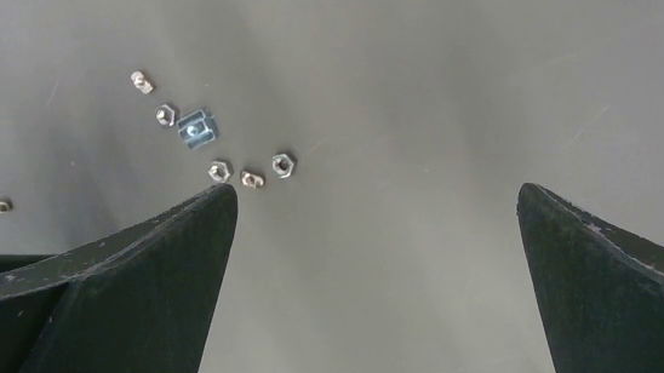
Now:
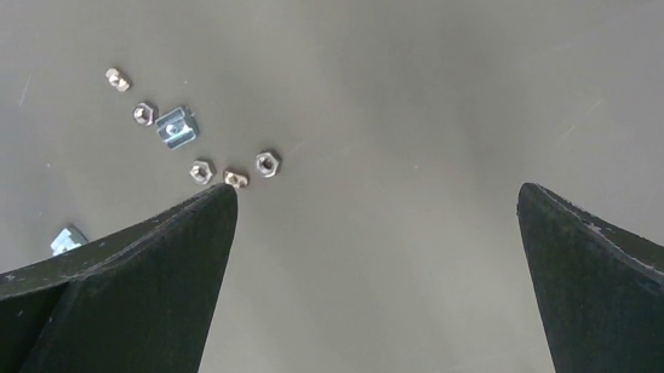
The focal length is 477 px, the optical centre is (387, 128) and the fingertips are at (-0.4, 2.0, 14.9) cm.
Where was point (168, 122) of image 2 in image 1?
[189, 123]
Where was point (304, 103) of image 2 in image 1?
[319, 107]
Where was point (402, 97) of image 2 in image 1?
[412, 103]
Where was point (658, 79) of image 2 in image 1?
[661, 88]
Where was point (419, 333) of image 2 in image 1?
[427, 333]
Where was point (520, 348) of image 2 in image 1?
[526, 348]
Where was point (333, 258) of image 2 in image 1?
[344, 258]
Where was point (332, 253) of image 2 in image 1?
[343, 253]
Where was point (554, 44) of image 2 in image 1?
[558, 54]
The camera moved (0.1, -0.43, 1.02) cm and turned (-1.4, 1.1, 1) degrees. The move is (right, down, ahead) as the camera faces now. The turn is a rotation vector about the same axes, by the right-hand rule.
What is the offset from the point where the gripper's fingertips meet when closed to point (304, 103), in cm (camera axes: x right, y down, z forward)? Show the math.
Same point in image 1: (319, 107)
Lens distortion: small
Corrected for the turn = (319, 107) rotated by (1.4, -1.1, -1) degrees = (309, 97)
Parallax in y = 97 - 103 = -6 px, too small to triangulate
Estimated depth ≈ 25.7 cm
Right of the camera = (x - centre x) × depth / focal length = (304 - 387) × 25.7 / 477 = -4.5 cm
Down from the camera = (y - centre y) × depth / focal length = (103 - 128) × 25.7 / 477 = -1.3 cm
From the fingertips = (right, down, depth) - fingertips = (-4.5, -1.3, 25.7) - (-0.4, 2.0, 14.9) = (-4.1, -3.3, 10.8) cm
Between the fingers? no
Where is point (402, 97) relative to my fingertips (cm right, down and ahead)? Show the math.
Same point in image 1: (412, 103)
Lens distortion: small
Corrected for the turn = (412, 103) rotated by (1.4, -1.1, -1) degrees = (402, 91)
Parallax in y = 91 - 97 = -6 px, too small to triangulate
Estimated depth ≈ 24.6 cm
Right of the camera = (x - centre x) × depth / focal length = (402 - 387) × 24.6 / 477 = 0.8 cm
Down from the camera = (y - centre y) × depth / focal length = (97 - 128) × 24.6 / 477 = -1.6 cm
From the fingertips = (right, down, depth) - fingertips = (0.8, -1.6, 24.6) - (-0.4, 2.0, 14.9) = (1.2, -3.6, 9.7) cm
Between the fingers? no
